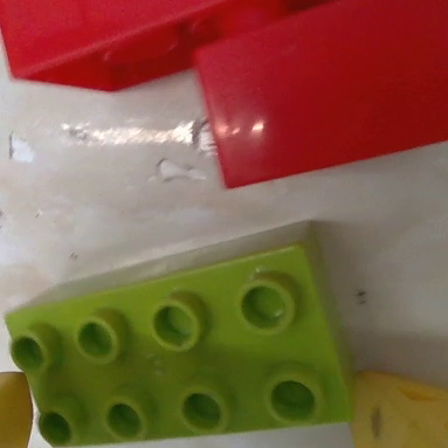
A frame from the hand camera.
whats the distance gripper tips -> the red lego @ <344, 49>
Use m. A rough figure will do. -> 0.07 m
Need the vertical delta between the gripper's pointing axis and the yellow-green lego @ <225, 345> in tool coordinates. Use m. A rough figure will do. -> Up: 0.02 m
